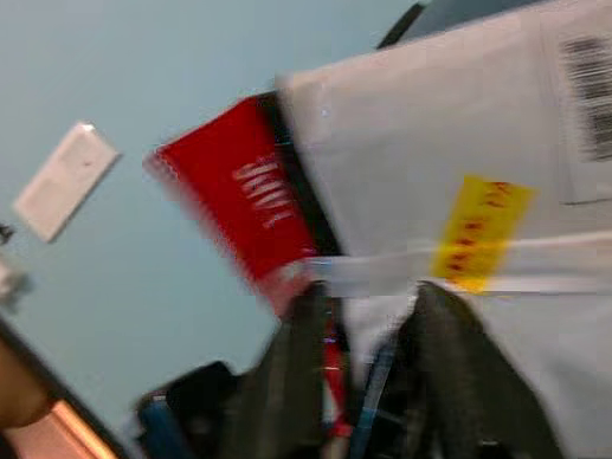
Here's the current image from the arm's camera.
Give the depth of the spot at (419,224) relative to the camera. Roughly is fine.
0.12 metres
ok so the spot at (21,306) and the spot at (581,315), which one is further away from the camera in this shot
The spot at (21,306)
The spot at (27,199) and the package seen at (485,167): distance? Roughly is fine.
0.77 metres
Distance of the package seen at (485,167) from the lens? Roughly is fine.
0.11 metres
For my depth test, please say which of the spot at (493,256) and the spot at (27,199) is the farther object.
The spot at (27,199)
What depth would a depth sensor at the camera report for the spot at (554,221)? Roughly is fine.
0.11 metres
How distant is the spot at (581,315) from the spot at (493,256)? Roughly is fine.
0.02 metres
how far between the spot at (419,224) and the spot at (21,306)
Roughly is fine.
0.79 metres
